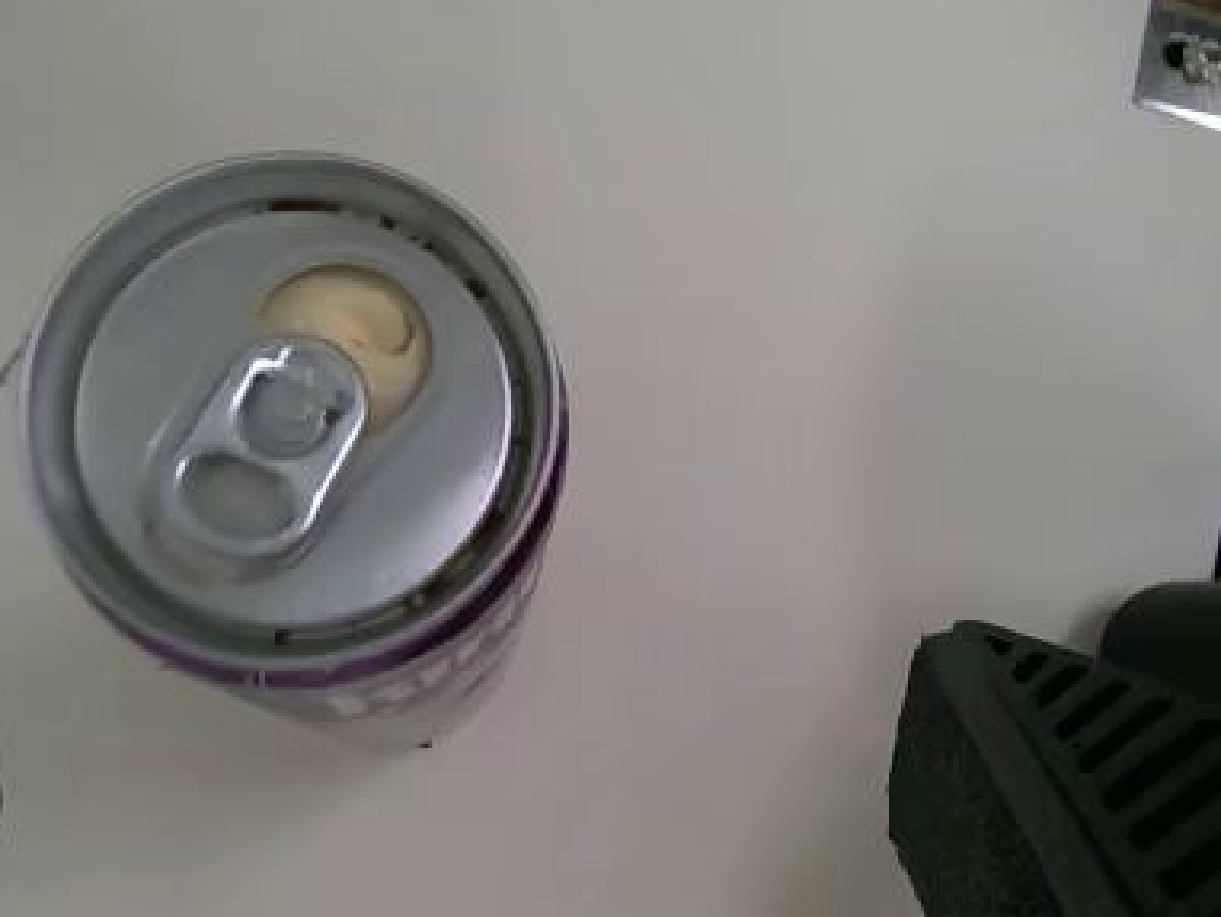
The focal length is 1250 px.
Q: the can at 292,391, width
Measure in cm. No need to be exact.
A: 6
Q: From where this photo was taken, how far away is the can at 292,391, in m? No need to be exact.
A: 0.13
